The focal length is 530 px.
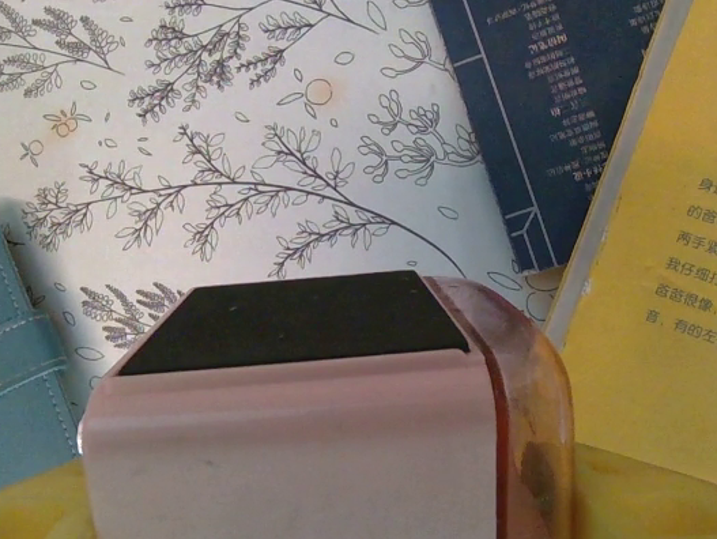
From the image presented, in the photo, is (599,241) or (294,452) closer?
(294,452)

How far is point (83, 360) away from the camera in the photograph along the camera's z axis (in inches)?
7.41

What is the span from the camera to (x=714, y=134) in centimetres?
13.6

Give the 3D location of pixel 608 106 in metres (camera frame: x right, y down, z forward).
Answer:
(0.073, -0.047, 0.155)

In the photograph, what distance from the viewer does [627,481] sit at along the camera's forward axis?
7.4cm

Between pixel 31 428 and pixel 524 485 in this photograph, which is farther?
pixel 31 428

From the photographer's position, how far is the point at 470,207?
0.169m

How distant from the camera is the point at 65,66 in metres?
0.190

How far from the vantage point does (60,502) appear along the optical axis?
0.225 ft

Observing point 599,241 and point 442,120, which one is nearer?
point 599,241

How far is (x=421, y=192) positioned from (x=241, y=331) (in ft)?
0.357

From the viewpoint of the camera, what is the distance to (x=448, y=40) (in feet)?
0.541

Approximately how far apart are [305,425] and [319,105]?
0.454 feet

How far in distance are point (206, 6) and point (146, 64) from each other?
3.0 cm

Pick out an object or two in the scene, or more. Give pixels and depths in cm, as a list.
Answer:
- yellow booklet (699,282): 13.7 cm

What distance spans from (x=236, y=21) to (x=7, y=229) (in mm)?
115

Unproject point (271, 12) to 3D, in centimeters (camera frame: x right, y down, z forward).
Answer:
(-3.0, -8.7, 17.9)

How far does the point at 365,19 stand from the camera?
174 millimetres
